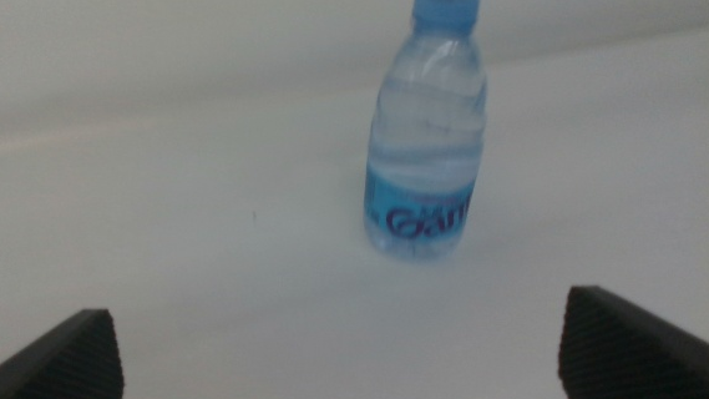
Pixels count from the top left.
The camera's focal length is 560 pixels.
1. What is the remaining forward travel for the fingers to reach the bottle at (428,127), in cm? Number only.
18.8
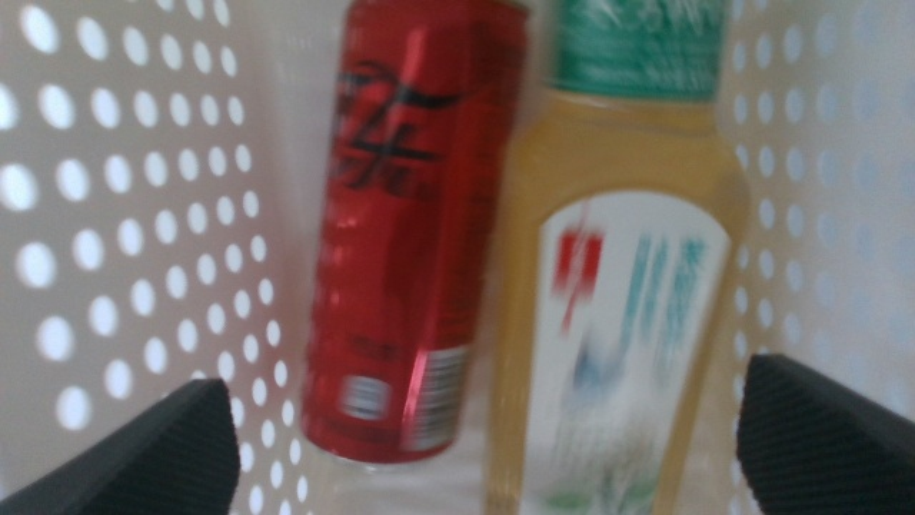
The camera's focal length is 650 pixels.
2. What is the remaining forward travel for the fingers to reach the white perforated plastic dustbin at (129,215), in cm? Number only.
5.2
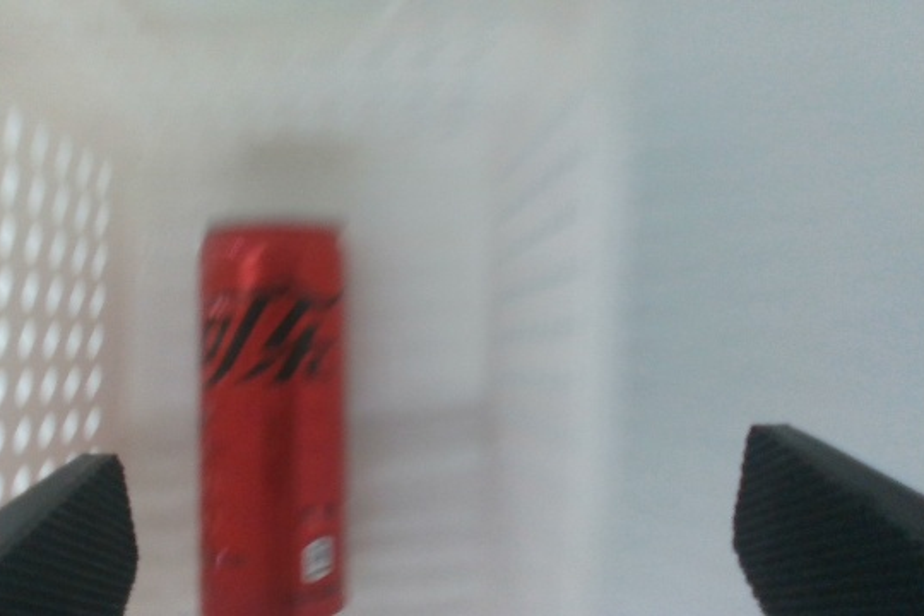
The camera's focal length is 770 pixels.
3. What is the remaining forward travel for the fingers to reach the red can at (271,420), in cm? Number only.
12.9
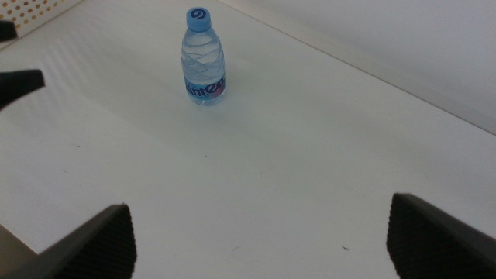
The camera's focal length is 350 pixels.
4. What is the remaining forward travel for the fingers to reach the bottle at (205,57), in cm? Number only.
41.7
